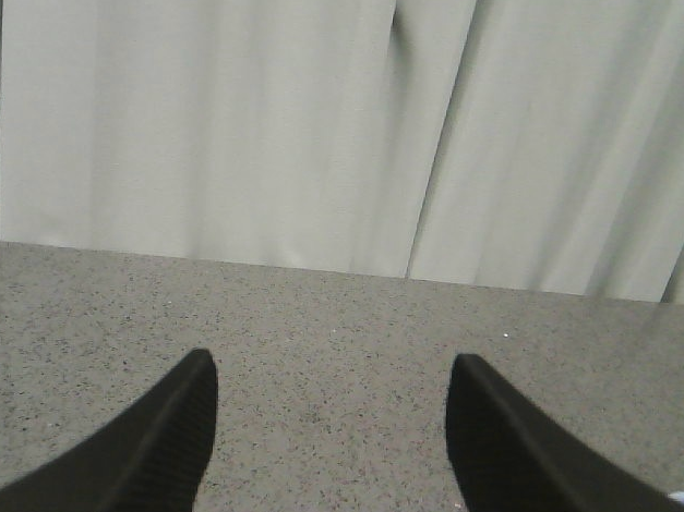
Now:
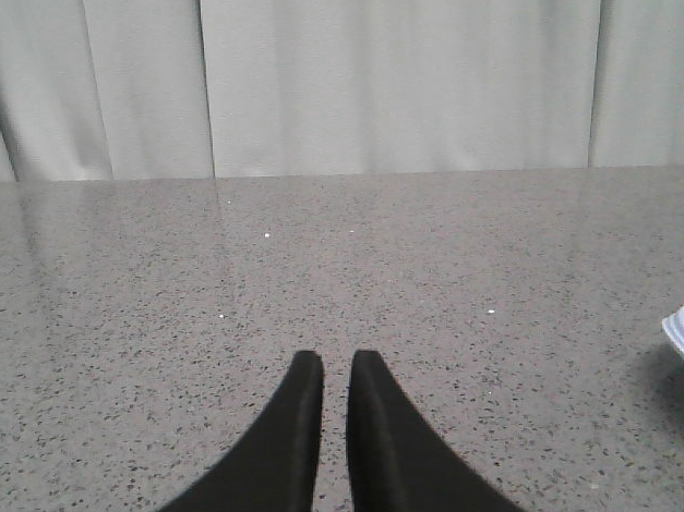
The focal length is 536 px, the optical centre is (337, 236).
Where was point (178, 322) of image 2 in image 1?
out of view
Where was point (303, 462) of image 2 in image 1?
on the gripper
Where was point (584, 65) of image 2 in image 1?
[416, 191]
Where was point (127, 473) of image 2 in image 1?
out of view
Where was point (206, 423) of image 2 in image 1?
out of view
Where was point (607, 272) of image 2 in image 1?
[392, 467]
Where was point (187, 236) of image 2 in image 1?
out of view
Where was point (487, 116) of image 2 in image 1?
[320, 219]
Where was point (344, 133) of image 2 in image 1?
[167, 212]
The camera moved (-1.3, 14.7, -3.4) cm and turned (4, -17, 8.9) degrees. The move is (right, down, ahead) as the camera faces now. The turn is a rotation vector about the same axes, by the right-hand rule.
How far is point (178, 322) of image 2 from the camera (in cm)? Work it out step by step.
In image 1: out of view, so can't triangulate
Depth by eye ≈ 32.8 cm
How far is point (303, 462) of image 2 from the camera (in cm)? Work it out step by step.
In image 1: it moves with the camera, so can't triangulate
Depth by eye ≈ 7.2 cm
